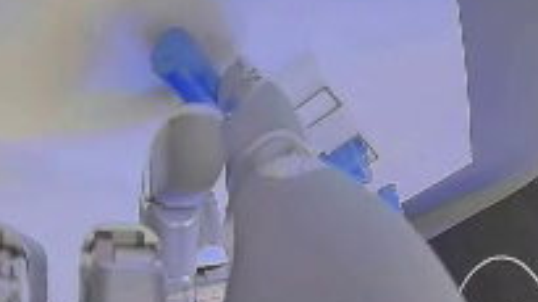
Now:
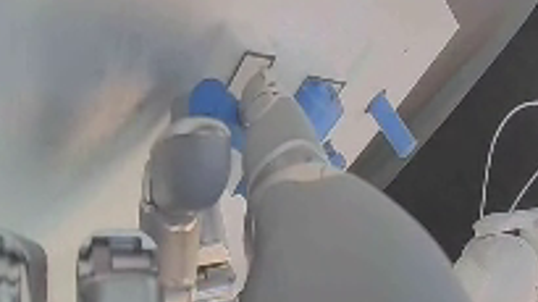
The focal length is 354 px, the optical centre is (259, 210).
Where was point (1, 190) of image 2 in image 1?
[76, 77]
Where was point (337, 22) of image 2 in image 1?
[388, 103]
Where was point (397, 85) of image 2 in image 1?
[405, 185]
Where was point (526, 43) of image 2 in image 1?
[519, 205]
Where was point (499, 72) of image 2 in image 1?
[488, 220]
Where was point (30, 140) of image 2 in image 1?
[126, 49]
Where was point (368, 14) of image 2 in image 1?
[412, 110]
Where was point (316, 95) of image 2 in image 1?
[357, 153]
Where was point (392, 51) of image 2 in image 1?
[415, 152]
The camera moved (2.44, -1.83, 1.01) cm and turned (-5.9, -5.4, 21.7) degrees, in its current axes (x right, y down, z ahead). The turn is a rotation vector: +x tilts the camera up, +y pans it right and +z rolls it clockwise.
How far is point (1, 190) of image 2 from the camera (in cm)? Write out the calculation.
Same point in image 1: (76, 77)
Lens distortion: too large to triangulate
Estimated depth ≈ 10.3 cm
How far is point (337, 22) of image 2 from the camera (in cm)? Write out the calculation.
Same point in image 1: (388, 103)
Lens distortion: too large to triangulate
Estimated depth ≈ 16.6 cm
